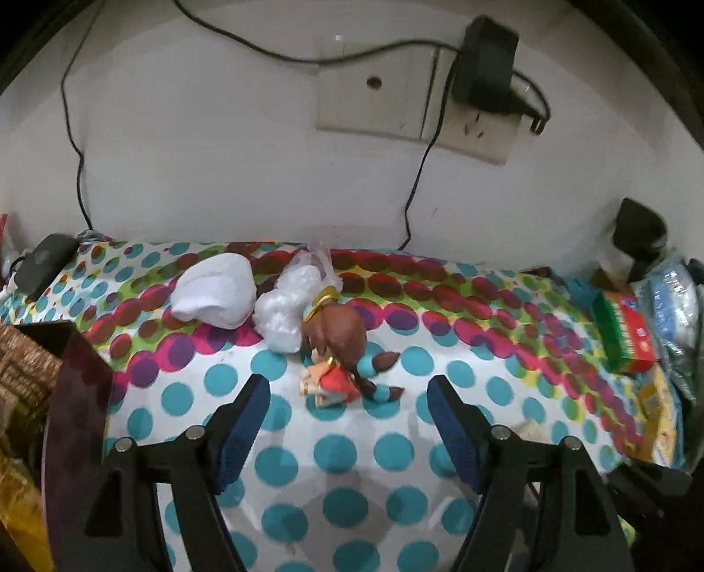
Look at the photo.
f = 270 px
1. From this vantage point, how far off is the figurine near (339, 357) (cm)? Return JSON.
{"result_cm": 14.7}
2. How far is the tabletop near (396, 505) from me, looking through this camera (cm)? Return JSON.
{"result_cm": 11.8}
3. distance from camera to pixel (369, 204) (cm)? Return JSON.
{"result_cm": 23.5}
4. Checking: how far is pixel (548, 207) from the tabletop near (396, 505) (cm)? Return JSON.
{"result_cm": 30.6}
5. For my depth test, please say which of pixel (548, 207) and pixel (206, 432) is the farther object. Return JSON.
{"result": "pixel (548, 207)"}
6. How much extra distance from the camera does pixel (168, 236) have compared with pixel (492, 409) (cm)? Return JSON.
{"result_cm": 8.9}
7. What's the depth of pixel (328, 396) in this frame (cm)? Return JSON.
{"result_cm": 14.0}
